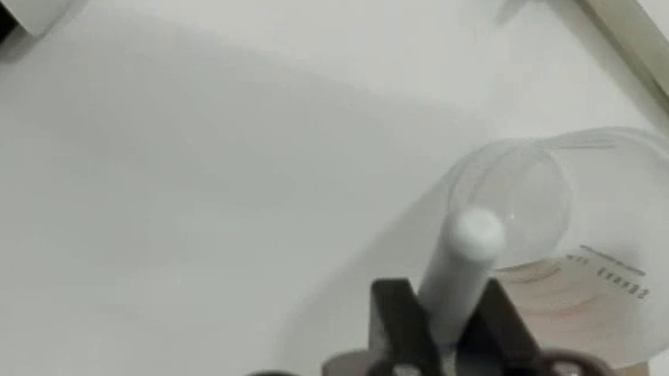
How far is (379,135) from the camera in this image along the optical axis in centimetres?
42.0

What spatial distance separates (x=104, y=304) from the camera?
16.07 inches

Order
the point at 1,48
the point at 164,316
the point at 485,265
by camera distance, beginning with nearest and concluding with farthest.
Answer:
the point at 485,265 → the point at 1,48 → the point at 164,316

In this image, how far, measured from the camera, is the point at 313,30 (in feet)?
1.34

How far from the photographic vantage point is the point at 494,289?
6.29 inches

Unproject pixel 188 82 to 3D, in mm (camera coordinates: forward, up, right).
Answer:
(402, 50, -70)

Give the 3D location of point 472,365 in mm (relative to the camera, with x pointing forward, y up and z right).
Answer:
(155, -33, 25)

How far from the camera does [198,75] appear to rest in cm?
40.2

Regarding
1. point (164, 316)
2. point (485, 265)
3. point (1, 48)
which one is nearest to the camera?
point (485, 265)

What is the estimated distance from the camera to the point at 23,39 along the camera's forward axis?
38.7 centimetres

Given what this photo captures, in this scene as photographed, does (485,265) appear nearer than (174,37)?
Yes

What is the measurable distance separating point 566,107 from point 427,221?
3.51 inches

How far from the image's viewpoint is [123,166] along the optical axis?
40.2 cm

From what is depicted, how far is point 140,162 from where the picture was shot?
403 mm

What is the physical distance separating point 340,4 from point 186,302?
16.2cm

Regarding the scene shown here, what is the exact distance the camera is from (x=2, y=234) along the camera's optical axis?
0.40m

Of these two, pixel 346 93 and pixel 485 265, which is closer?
pixel 485 265

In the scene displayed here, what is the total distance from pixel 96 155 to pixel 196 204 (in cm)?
5.2

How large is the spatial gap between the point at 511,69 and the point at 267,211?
13.8cm

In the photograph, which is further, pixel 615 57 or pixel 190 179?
pixel 615 57

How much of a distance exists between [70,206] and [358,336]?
0.516ft

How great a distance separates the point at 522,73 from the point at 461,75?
0.101 feet

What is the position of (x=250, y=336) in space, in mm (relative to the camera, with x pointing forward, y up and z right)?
(422, -75, -42)
